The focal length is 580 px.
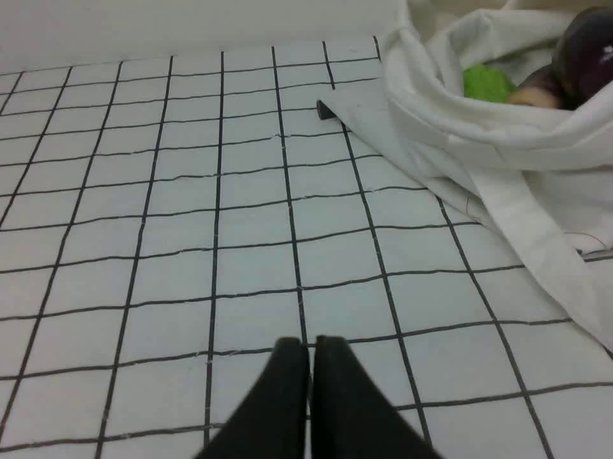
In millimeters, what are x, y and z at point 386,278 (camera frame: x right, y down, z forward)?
(43, 27, 313)

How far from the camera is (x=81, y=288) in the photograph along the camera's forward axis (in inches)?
12.55

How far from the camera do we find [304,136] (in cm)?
42.5

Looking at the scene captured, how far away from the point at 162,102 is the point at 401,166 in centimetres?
21.3

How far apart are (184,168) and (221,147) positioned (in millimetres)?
34

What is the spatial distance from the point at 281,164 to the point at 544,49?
0.641 feet

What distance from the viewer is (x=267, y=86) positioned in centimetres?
48.6

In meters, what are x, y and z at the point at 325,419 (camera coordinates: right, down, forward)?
(0.003, 0.030, 0.090)

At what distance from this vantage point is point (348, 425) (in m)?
0.081

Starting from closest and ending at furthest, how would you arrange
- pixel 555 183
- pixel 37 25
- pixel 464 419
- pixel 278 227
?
1. pixel 464 419
2. pixel 555 183
3. pixel 278 227
4. pixel 37 25

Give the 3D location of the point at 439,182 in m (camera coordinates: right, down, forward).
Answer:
(0.084, -0.030, 0.364)

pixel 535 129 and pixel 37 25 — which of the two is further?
pixel 37 25

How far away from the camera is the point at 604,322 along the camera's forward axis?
28.0cm

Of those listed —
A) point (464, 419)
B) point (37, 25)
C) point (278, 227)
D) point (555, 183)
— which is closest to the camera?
point (464, 419)

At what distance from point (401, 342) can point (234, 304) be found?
0.089 m

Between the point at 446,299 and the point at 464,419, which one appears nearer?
the point at 464,419

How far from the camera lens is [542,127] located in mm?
270

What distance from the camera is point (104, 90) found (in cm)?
49.5

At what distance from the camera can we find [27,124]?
45.9 centimetres

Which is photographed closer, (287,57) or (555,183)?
(555,183)

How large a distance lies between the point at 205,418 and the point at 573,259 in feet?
0.654

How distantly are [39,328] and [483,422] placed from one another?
22.3cm

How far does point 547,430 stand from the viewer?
242 millimetres
